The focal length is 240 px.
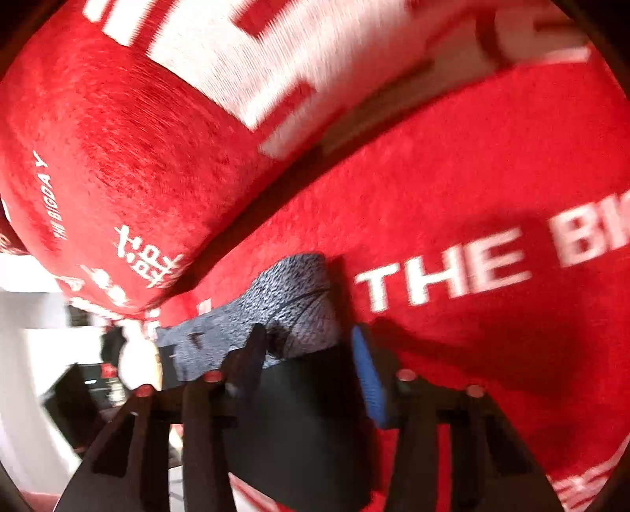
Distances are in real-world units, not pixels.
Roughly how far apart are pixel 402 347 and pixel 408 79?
0.603ft

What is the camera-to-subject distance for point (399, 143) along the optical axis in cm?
13.4

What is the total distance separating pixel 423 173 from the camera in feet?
0.40

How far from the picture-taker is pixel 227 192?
17.4 centimetres

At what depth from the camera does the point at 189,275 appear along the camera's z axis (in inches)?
16.43

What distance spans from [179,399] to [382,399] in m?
0.07

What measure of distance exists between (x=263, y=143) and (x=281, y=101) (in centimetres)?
3.3

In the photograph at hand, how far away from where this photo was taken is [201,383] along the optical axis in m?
0.07

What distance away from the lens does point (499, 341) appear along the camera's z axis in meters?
0.08

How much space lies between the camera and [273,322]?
128 millimetres

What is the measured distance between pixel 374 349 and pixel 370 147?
13.2 cm

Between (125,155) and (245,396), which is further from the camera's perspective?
(125,155)

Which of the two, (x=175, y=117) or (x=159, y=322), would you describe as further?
(x=159, y=322)

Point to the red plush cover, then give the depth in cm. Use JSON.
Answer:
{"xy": [472, 189], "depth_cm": 10.0}

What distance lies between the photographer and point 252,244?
9.80 inches

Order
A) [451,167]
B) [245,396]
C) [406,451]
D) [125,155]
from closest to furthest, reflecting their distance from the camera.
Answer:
[406,451] → [245,396] → [451,167] → [125,155]

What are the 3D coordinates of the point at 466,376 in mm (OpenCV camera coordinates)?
(76, 52, 91)

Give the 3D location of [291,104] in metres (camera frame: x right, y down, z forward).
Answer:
(-0.010, -0.089, 0.109)
